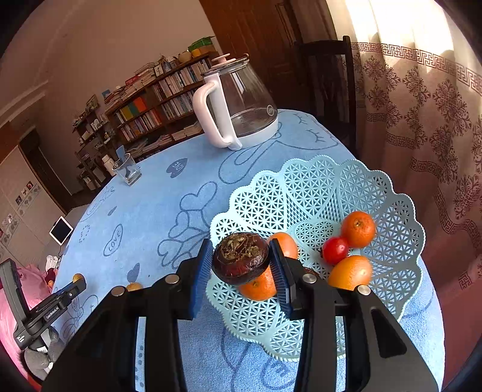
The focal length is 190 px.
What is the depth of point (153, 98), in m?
1.712
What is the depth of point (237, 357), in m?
0.132
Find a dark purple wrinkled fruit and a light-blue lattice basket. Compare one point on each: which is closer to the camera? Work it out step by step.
Dark purple wrinkled fruit: at (240, 261), depth ≈ 10.6 cm
Light-blue lattice basket: at (316, 193), depth ≈ 22.2 cm
Compare the depths: 10.6 < 22.2
Closer: dark purple wrinkled fruit
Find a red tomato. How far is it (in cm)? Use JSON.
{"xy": [335, 249], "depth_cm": 15.6}
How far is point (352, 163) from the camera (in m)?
0.186
